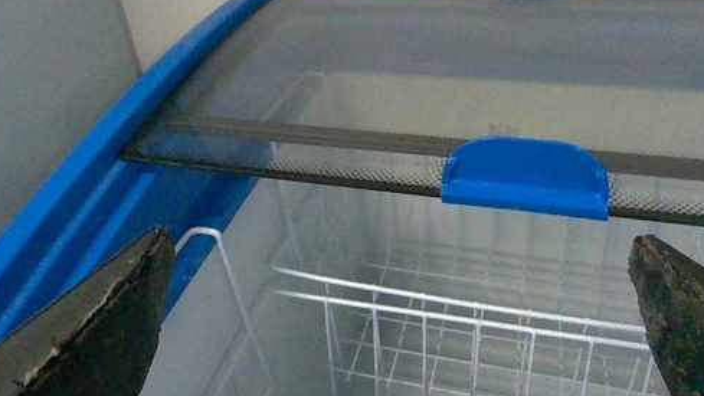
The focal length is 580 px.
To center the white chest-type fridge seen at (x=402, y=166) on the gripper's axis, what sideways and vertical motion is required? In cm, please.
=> 2.0 to the right, then 10.3 down
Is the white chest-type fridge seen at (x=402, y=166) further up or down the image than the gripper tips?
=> up
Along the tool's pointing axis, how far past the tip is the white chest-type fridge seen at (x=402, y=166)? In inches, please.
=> 7.2
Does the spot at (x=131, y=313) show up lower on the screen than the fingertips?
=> yes
